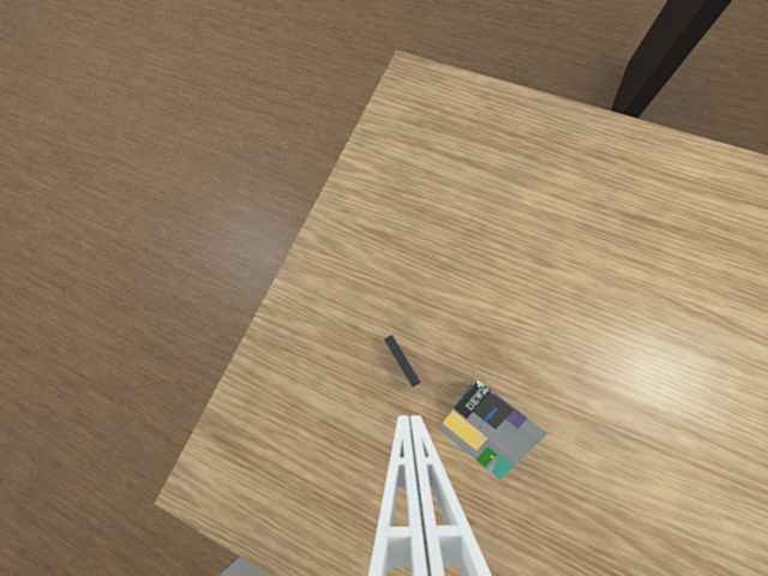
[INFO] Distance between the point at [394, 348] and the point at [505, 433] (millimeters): 145 millimetres
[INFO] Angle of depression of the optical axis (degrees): 74 degrees
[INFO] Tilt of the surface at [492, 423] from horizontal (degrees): 34 degrees
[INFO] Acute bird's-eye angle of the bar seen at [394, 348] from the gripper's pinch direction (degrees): 60 degrees
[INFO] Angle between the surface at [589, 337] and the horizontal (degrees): 0 degrees
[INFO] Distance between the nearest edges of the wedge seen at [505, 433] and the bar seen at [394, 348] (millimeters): 44 millimetres
